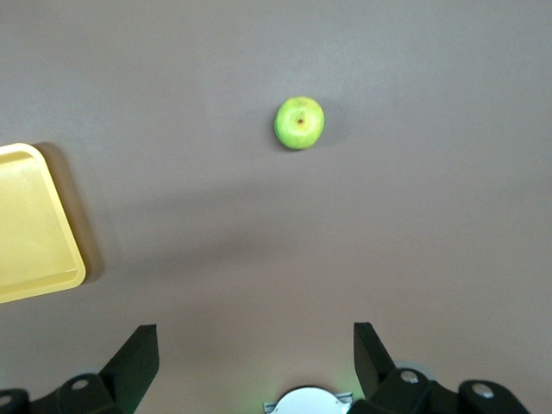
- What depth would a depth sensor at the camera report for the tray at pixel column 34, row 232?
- Close to 60.6 cm.
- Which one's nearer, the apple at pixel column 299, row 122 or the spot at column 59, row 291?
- It looks like the apple at pixel column 299, row 122 is nearer.
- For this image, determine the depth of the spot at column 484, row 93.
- I'd estimate 54.5 cm.
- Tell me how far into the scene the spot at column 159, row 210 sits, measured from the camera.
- Depth: 59.8 cm.
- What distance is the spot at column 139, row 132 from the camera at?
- Its depth is about 56.5 cm.
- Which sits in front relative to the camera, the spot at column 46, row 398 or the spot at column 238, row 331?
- The spot at column 46, row 398 is nearer the lens.
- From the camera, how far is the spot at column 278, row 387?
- Approximately 68.8 cm.
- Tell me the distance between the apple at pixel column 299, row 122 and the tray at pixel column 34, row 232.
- Just about 51.9 cm.
